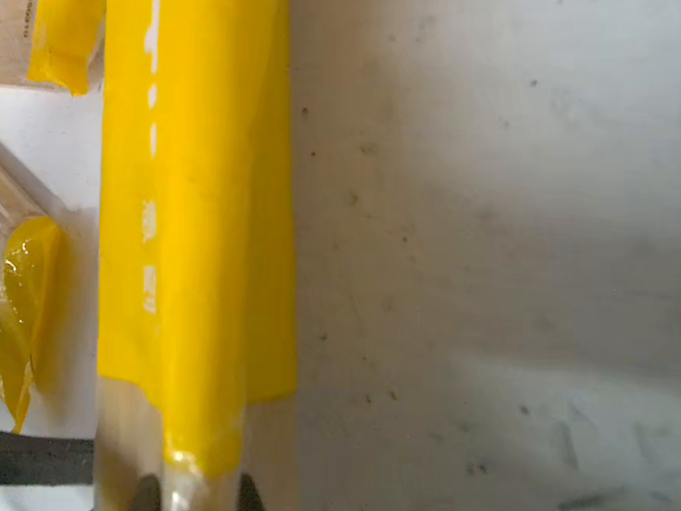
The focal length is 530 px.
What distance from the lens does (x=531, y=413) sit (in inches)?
4.39

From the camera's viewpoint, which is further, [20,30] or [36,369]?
[36,369]

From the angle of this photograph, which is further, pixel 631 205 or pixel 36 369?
pixel 36 369

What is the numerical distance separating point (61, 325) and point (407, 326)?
0.528ft

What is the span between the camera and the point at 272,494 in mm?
130

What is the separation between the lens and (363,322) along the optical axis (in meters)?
0.129

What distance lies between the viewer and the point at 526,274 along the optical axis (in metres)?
0.110

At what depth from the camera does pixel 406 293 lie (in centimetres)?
12.3

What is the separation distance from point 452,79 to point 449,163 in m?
0.016

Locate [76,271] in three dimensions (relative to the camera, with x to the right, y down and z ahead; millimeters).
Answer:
(-111, 7, 204)

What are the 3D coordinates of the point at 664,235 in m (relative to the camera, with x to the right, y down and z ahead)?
(0.048, -0.004, 0.099)

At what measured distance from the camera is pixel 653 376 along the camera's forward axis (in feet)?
0.332

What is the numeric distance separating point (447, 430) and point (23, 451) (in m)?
0.106

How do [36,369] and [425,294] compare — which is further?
[36,369]

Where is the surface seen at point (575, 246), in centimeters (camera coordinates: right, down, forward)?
(3.8, -0.2, 10.5)

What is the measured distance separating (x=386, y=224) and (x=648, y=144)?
47 millimetres

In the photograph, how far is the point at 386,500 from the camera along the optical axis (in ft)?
0.422

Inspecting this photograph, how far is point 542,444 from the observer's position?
0.111 meters

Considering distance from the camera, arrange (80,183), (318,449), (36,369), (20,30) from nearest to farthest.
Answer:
(318,449) → (20,30) → (80,183) → (36,369)

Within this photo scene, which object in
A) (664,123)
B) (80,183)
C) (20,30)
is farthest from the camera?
(80,183)

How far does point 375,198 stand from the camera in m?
0.125

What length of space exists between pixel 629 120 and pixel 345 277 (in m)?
0.061
